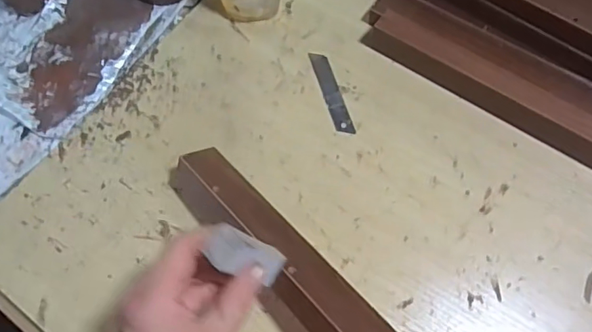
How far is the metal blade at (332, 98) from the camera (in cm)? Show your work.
Opposite edges: (316, 53), (347, 133)
Actual size: about 8.7 cm
Size in pixels = sqrt((347 - 316)^2 + (133 - 53)^2) = 86 px
Focal length: about 520 px
Depth = focal length * actual size / size in pixels = 520 * 8.7 / 86 = 52.6 cm
